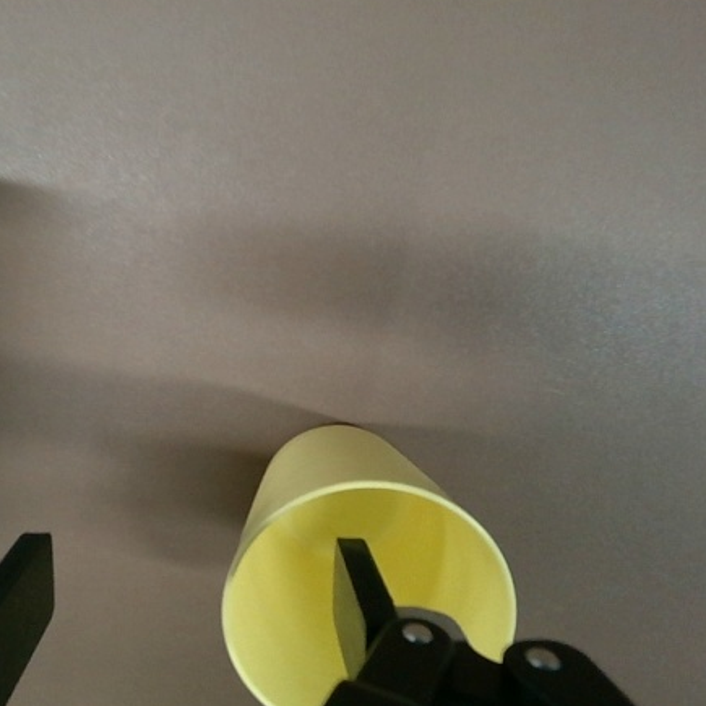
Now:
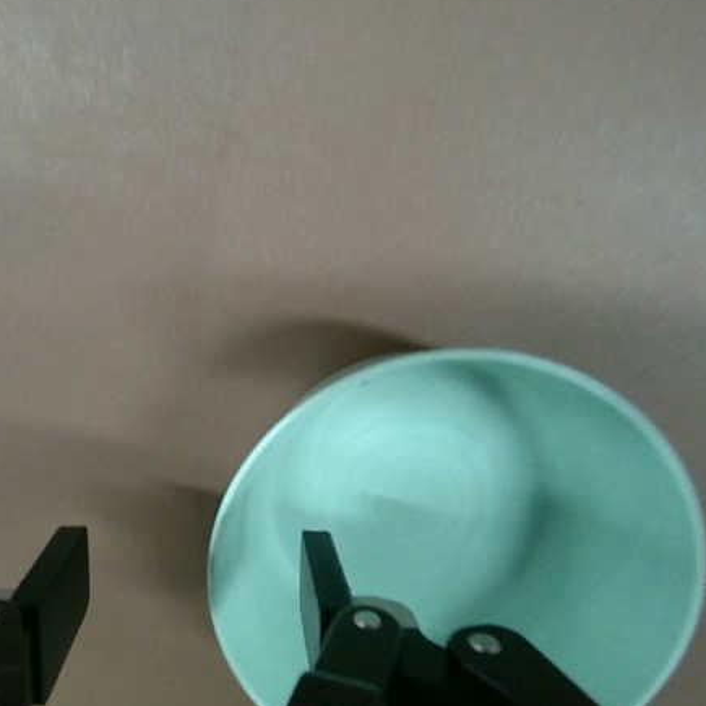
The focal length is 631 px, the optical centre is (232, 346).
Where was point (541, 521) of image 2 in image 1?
out of view
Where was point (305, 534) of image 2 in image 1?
on the gripper
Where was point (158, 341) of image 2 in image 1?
out of view
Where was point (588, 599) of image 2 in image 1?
out of view
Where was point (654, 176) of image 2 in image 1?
out of view
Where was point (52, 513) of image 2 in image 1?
out of view
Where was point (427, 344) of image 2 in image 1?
out of view
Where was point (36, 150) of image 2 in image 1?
out of view
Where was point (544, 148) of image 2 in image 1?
out of view
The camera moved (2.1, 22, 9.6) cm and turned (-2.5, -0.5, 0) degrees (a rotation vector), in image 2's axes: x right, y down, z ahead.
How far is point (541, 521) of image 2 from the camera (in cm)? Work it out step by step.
Same point in image 1: out of view, so can't triangulate
Depth: about 19.2 cm
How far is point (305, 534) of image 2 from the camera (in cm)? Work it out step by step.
Same point in image 1: it moves with the camera, so can't triangulate
Depth: about 15.4 cm
